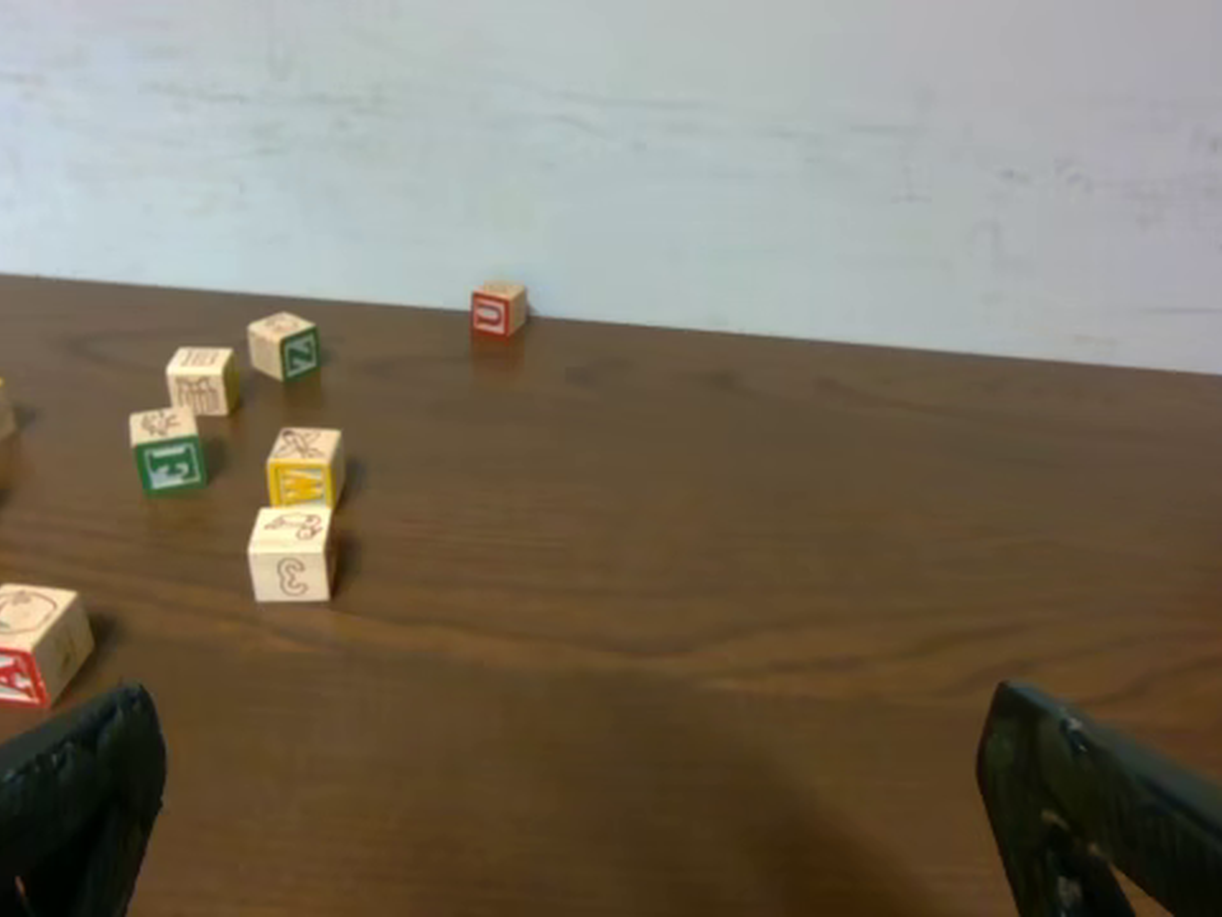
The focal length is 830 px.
Seen from the camera, does the red-edged block @ (500, 306) have to move closer or farther to get over to the whitish block @ (24, 645)?
Answer: closer
Is the green-printed cube @ (166, 441) slimmer than 0.061 m? Yes or no?
Answer: Yes
For a robot that picked up the green-printed cube @ (166, 441), which way would it carry it to reach the red-edged block @ (500, 306), left or right in the frame?
Answer: right
In the photo, is the whitish block @ (24, 645) right or left of the red-edged block @ (500, 306)?
Answer: left
Image-space vertical direction needed to move the whitish block @ (24, 645) onto the red-edged block @ (500, 306): up or down?
Answer: up
